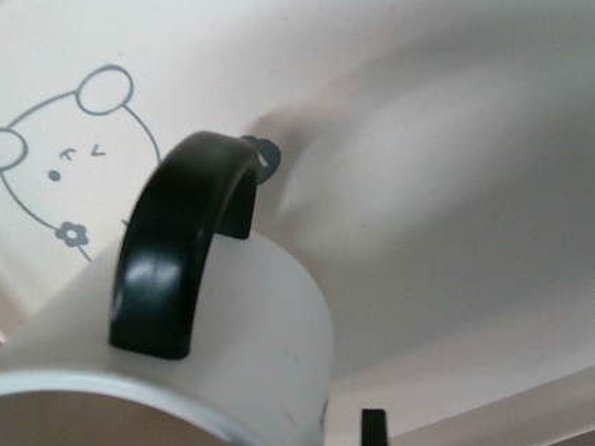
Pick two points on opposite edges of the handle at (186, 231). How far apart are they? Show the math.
Physical size ≈ 4.9 cm
Endpoints: (136, 351), (227, 137)
Size in pixels = √((227 − 136)² + (351 − 137)²) = 233 px
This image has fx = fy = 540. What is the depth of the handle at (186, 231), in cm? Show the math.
Distance = focal length × physical size ÷ size in pixels = 540 × 4.9 ÷ 233 = 11.4 cm
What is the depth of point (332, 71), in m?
0.155
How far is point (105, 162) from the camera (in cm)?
16.7
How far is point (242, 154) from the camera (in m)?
0.118
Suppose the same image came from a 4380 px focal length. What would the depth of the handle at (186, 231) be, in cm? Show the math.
Distance = focal length × physical size ÷ size in pixels = 4380 × 4.9 ÷ 233 = 92.1 cm
